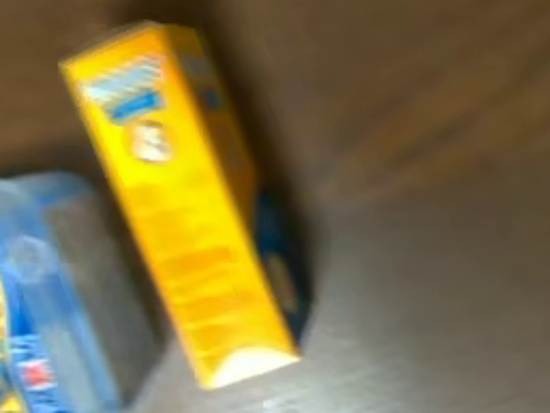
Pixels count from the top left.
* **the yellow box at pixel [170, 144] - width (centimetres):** 6
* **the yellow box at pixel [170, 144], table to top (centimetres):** 6
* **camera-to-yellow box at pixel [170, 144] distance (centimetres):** 27
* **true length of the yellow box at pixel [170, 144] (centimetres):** 14
